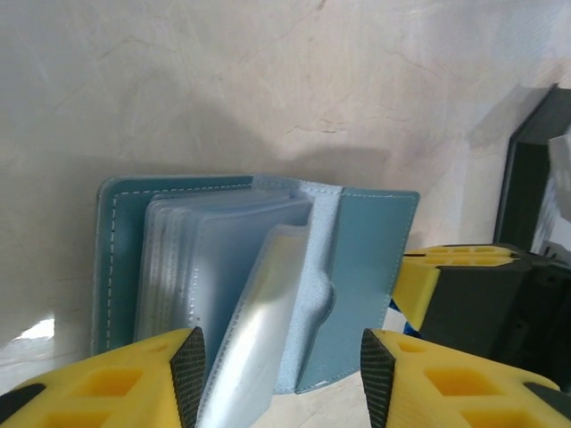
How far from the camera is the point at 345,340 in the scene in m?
0.176

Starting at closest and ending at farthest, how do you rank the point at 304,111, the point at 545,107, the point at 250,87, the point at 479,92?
the point at 250,87, the point at 304,111, the point at 479,92, the point at 545,107

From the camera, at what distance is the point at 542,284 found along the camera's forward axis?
152 mm

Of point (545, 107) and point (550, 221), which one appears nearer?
point (545, 107)

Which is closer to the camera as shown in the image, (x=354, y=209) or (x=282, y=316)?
(x=282, y=316)

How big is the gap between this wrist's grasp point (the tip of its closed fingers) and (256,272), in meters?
0.024

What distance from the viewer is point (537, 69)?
38.5 cm

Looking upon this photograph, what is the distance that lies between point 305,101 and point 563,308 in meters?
0.142

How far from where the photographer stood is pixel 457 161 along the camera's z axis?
0.930ft

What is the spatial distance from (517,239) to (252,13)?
458 millimetres

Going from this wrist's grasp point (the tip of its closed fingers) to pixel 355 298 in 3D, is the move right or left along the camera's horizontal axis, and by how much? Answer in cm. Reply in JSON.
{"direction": "right", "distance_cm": 3.5}

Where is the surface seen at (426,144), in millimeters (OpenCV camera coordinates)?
(97, -47, 233)

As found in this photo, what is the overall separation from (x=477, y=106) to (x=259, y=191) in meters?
0.244

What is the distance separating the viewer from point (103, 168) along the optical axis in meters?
0.094

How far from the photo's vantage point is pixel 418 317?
6.88 inches

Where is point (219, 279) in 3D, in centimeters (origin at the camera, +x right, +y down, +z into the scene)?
(-1.7, 1.8, 10.0)

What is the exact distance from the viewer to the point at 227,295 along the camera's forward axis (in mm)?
104

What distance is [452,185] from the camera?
292 mm

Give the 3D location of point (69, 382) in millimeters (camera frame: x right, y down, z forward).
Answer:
(-38, 30, 63)

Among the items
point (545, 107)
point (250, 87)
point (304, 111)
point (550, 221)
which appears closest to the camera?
point (250, 87)

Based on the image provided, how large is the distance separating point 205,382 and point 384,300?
11.0 cm

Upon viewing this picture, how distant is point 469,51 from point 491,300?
0.178 m

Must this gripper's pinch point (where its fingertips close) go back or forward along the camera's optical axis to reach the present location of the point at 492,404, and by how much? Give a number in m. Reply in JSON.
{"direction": "back", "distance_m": 0.036}

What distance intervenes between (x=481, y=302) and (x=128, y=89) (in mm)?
167

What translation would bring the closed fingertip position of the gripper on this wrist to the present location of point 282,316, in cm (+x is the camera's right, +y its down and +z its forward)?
(0.0, 0.2, 3.4)

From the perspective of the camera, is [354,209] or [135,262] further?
[354,209]

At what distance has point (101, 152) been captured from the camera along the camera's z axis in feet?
0.304
